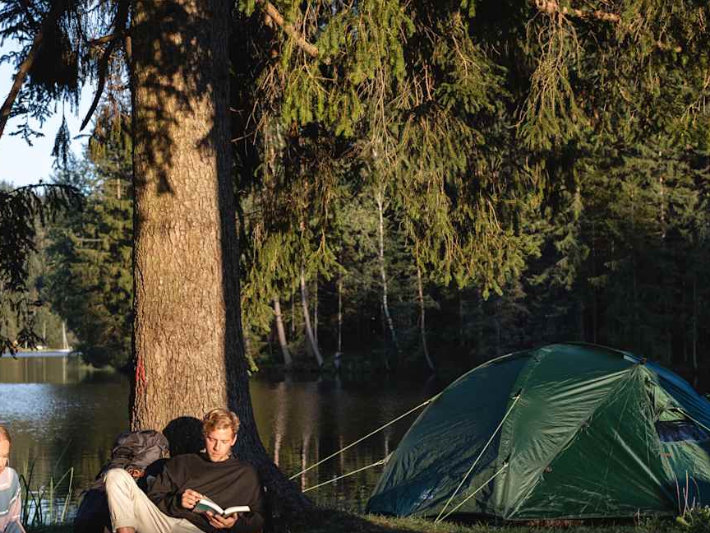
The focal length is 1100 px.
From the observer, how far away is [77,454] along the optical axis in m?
22.0

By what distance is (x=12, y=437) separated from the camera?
25.6 m

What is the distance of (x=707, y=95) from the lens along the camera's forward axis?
27.7 feet

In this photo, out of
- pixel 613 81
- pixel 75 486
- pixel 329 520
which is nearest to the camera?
pixel 329 520

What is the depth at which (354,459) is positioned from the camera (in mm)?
20214

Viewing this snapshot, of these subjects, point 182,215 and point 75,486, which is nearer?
point 182,215

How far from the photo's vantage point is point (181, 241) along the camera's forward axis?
25.1 ft

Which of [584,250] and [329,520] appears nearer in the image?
[329,520]

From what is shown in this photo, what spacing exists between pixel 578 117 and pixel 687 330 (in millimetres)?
40362

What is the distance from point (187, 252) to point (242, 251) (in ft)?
10.6

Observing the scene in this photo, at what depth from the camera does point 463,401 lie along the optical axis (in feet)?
37.3

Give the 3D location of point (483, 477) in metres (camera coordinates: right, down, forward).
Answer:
(1.22, 2.01, 10.47)

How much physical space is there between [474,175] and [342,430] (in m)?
15.6

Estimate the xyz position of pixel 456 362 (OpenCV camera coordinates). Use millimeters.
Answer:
(4589, 4345, 49961)

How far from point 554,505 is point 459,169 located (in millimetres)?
3260

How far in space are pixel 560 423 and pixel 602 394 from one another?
510 mm

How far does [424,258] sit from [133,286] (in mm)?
3742

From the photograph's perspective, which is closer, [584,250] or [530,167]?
[530,167]

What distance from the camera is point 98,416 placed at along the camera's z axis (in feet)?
101

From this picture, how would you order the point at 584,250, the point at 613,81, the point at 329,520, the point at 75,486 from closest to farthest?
the point at 329,520, the point at 613,81, the point at 75,486, the point at 584,250

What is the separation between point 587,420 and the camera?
1052 centimetres

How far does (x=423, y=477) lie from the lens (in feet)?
35.9

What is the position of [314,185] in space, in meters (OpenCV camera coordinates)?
(-0.39, -0.77, 10.41)
